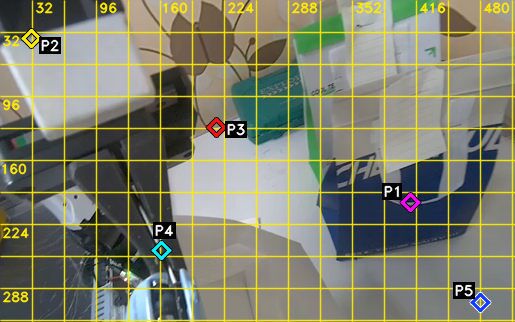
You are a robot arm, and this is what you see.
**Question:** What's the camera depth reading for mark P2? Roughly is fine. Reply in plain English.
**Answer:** The range from the camera to mark P2 is 0.07m.

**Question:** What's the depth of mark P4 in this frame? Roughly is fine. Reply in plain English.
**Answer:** The camera sees mark P4 at a depth of 0.15m.

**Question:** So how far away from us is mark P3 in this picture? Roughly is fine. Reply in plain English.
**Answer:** Mark P3 appears at a camera distance of 0.83m.

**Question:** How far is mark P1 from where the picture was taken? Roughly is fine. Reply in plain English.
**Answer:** Looking through the camera, mark P1 is about 0.40m away.

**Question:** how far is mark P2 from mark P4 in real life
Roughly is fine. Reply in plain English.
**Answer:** The Euclidean distance from mark P4 to mark P2 measures 0.11m.

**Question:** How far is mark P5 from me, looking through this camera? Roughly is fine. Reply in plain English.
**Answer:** Mark P5 lies at roughly 0.40m from the camera.

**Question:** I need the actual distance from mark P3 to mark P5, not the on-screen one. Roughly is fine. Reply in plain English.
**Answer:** Going straight from mark P3 to mark P5 covers 0.65m.

